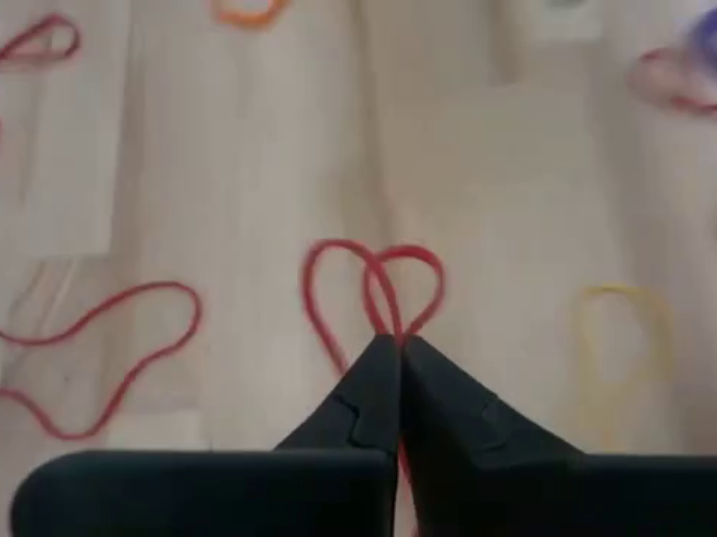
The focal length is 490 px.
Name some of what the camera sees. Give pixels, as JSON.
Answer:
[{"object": "thin red rubber band", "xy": [378, 291]}]

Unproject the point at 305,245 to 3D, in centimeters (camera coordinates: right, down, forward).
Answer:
(-2.6, -1.1, 23.6)

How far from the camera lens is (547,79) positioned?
264 mm

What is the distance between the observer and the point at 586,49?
269 millimetres

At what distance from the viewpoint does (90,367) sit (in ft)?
0.72

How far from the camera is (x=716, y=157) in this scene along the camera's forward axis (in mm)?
245

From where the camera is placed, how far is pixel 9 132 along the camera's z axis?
0.26 metres

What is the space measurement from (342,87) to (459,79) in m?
0.06

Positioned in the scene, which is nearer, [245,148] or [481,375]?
[481,375]

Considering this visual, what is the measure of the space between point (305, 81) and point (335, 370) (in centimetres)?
16.0

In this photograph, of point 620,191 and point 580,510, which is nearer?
point 580,510

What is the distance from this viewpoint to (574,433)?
204 mm

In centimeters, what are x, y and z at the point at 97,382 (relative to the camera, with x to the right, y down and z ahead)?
(-11.8, 5.2, 21.7)

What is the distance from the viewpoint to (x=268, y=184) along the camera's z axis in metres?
0.25

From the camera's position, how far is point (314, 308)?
0.740ft

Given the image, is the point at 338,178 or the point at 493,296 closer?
the point at 493,296

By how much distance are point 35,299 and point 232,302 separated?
0.317 ft

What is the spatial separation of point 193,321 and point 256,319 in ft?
0.10
